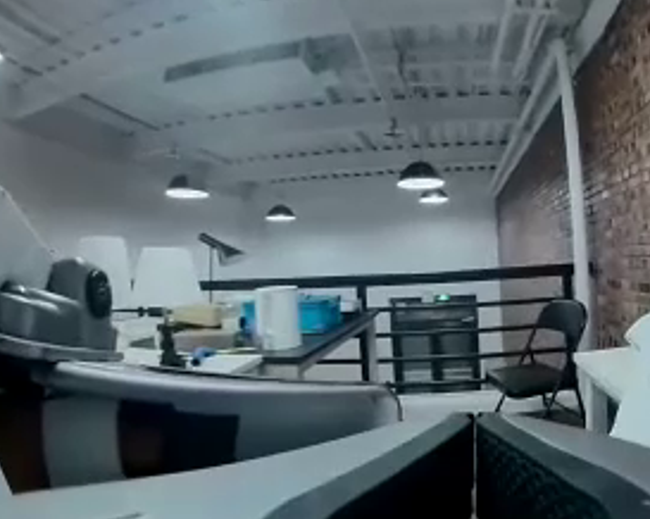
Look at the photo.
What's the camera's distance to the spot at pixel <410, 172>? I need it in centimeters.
364.9

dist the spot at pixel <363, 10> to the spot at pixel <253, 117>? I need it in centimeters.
259.8

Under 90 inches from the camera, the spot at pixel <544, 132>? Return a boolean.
False

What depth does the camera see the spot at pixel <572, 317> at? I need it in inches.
60.3

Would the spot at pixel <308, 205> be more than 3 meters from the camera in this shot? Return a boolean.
True

